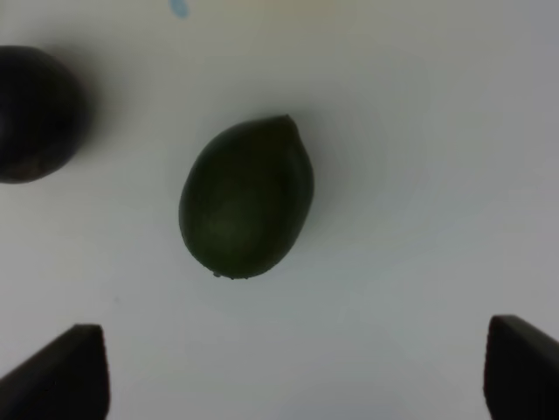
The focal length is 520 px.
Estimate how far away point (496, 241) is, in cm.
27.9
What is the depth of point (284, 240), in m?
0.234
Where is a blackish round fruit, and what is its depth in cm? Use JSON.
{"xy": [44, 104], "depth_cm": 22.7}
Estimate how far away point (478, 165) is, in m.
0.273
